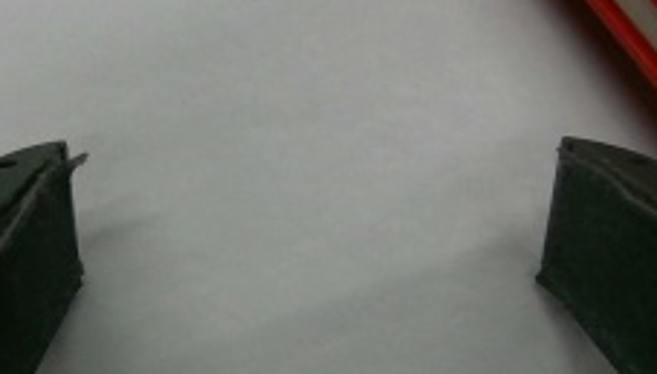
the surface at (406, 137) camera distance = 12 cm
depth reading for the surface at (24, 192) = 7 cm
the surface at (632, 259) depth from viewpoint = 8 cm
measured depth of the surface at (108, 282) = 10 cm
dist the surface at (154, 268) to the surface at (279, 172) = 3 cm
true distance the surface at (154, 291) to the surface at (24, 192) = 4 cm
